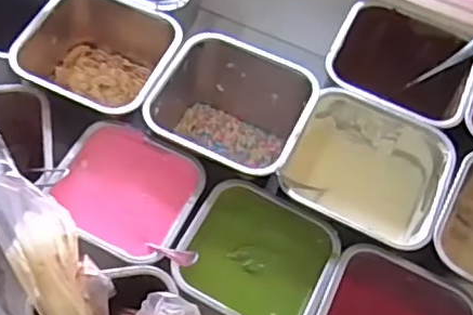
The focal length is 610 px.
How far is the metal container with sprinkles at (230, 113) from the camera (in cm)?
60.7
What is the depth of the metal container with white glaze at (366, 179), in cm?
58.0
